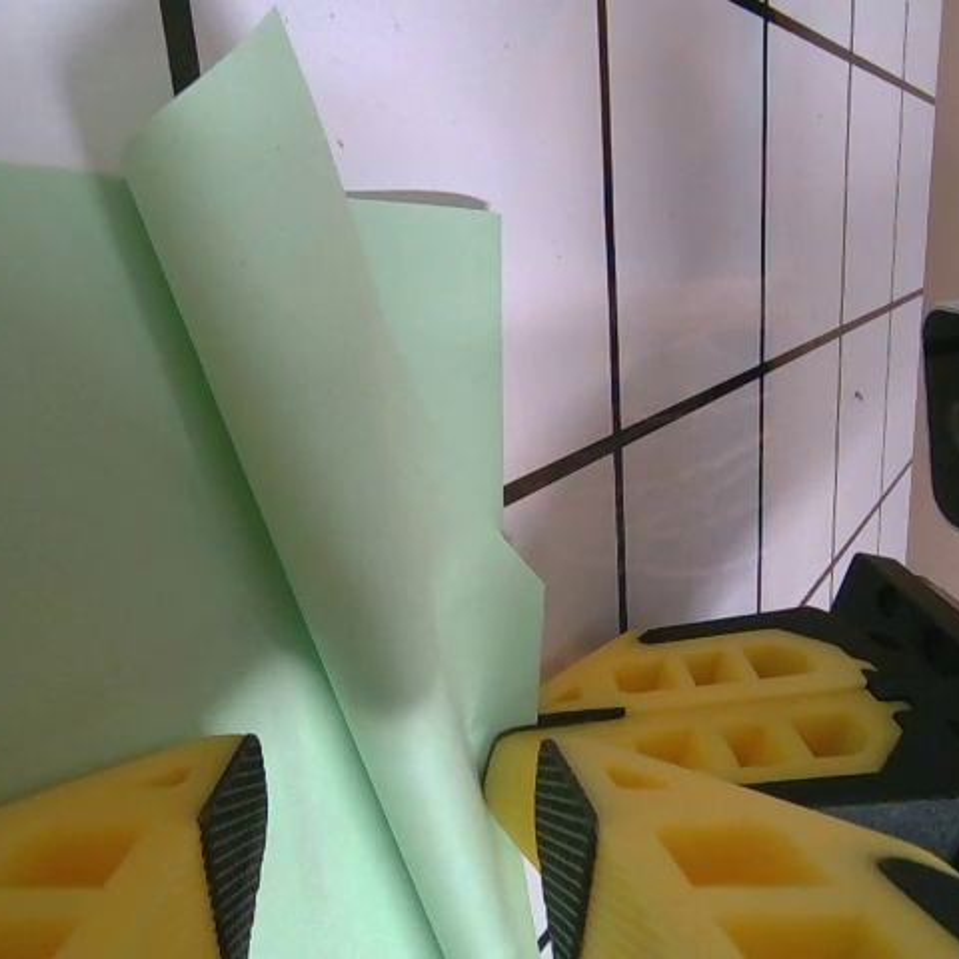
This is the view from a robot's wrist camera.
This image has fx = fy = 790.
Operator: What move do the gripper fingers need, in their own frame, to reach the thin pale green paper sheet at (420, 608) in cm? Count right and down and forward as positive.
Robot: [0.3, -0.2, 3.0]
